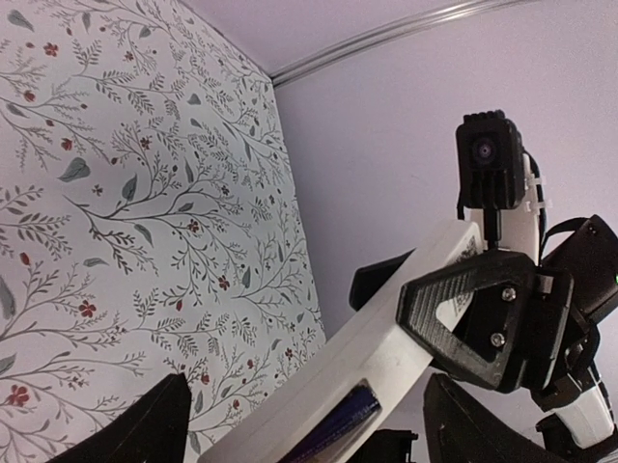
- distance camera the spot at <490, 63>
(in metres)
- 0.567 metres
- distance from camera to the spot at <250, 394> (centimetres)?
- 35.2 centimetres
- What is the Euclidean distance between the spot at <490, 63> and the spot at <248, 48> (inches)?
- 20.3 inches
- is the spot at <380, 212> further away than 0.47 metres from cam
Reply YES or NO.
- YES
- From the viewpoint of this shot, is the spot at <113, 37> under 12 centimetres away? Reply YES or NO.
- NO
